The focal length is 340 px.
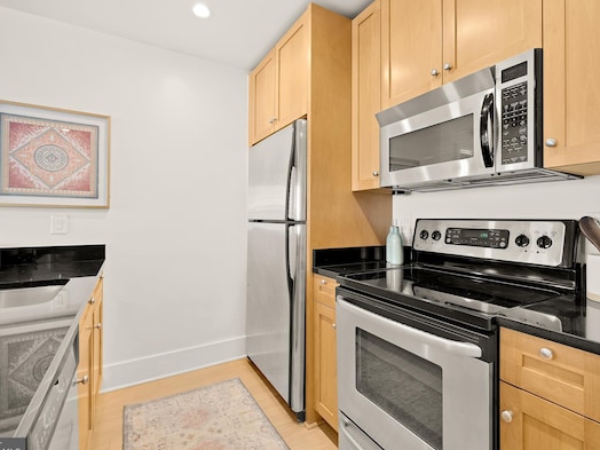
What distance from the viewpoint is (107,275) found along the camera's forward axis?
235 centimetres

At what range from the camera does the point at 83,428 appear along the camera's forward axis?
121cm

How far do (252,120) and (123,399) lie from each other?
2.16 m

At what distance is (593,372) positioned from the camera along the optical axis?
0.80 m

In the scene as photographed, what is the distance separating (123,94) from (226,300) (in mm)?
1684

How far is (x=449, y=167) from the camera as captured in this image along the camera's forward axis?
143cm

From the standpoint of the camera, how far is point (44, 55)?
2.14 m

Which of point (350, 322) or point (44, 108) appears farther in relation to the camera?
point (44, 108)

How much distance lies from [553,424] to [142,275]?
2.39 meters

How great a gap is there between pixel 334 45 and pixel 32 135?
6.27 feet

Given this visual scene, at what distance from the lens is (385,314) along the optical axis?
1337 millimetres

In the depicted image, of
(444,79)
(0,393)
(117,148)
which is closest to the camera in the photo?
(0,393)

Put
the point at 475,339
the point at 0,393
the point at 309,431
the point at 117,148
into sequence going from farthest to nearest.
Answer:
the point at 117,148, the point at 309,431, the point at 475,339, the point at 0,393

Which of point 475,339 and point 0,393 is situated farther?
point 475,339

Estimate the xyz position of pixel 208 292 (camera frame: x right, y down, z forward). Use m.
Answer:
(-0.71, 0.53, 2.69)

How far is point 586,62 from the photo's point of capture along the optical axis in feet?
3.36

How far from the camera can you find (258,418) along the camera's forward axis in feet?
6.55

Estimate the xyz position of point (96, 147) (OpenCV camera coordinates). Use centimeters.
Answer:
(-134, -52, 228)

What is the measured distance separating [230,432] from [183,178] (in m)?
1.72

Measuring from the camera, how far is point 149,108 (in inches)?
96.3

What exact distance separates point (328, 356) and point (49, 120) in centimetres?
221

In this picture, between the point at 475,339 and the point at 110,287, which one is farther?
the point at 110,287

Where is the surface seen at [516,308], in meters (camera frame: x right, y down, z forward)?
(0.70, 0.27, 1.06)
